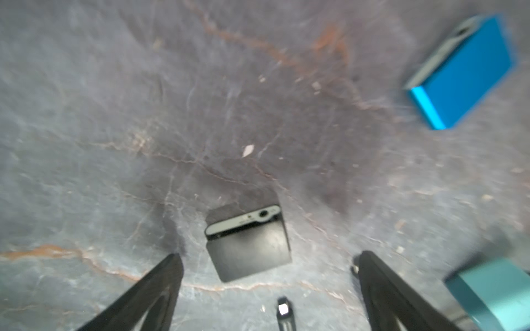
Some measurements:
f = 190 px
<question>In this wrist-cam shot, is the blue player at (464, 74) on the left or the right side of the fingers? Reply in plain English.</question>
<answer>Relative to the gripper, the blue player at (464, 74) is on the right.</answer>
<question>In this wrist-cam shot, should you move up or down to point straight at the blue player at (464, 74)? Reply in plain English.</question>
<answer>In the wrist camera frame, the gripper points at the blue player at (464, 74) by going up.</answer>
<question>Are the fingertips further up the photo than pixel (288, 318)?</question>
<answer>Yes.</answer>
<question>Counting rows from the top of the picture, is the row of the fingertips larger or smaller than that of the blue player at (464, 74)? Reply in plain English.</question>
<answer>The row number is larger for the fingertips.</answer>
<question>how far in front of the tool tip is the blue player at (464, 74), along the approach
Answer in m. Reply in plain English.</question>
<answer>Only counting the approach direction, the blue player at (464, 74) is forward of the fingertip plane by 0.028 m.</answer>
